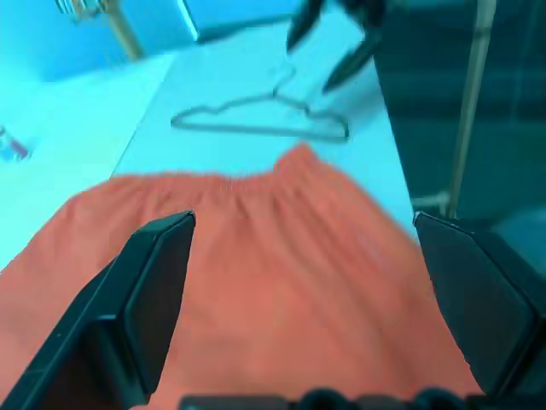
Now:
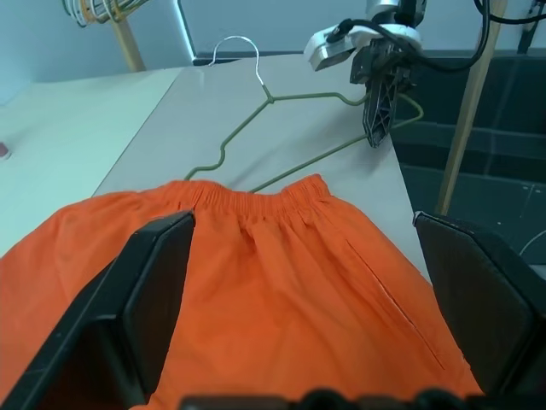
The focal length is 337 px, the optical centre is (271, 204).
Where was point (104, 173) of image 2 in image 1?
[112, 165]
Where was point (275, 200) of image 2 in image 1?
[268, 175]
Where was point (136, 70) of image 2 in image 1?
[134, 58]
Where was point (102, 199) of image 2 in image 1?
[110, 190]
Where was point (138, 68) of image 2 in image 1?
[137, 56]
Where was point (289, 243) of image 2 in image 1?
[282, 216]
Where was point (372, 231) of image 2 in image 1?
[359, 198]
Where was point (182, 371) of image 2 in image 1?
[191, 339]
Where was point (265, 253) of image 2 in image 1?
[260, 227]
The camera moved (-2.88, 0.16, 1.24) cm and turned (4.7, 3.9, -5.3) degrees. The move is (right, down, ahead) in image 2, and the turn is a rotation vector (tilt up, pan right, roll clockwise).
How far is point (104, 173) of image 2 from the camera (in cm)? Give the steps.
In image 1: (112, 165)
Lens distortion: small
With the camera's turn undone = (112, 165) rotated by (-4.7, -3.9, 5.3) degrees = (88, 176)
Shift in x = 88 - 104 = -16 px
Pixels from centre = 88 - 271 = -183 px
Depth = (focal length × move right - pixels from centre × move ahead) / shift = (337 × (-2.88) - (-183) × 1.24) / (-16) = (-970.56 - (-226.92)) / (-16) = -743.64 / (-16) = 46.5 cm
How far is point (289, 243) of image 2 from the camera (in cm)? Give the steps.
In image 1: (282, 216)
Lens distortion: small
With the camera's turn undone = (282, 216) rotated by (-4.7, -3.9, 5.3) degrees = (257, 244)
Shift in x = 257 - 289 = -32 px
Pixels from centre = 257 - 271 = -14 px
Depth = (focal length × move right - pixels from centre × move ahead) / shift = (337 × (-2.88) - (-14) × 1.24) / (-32) = (-970.56 - (-17.36)) / (-32) = -953.2 / (-32) = 29.8 cm
